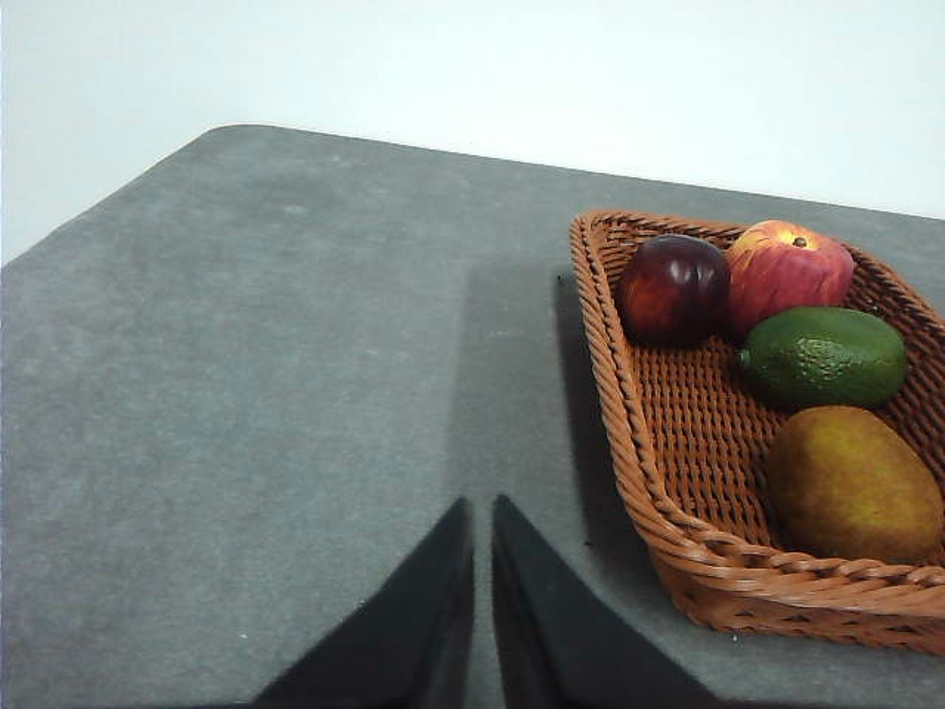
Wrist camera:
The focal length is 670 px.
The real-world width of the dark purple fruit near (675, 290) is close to 6.1 cm.
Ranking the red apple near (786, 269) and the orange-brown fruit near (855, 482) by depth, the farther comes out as the red apple.
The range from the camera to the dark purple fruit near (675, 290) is 36.8 cm.
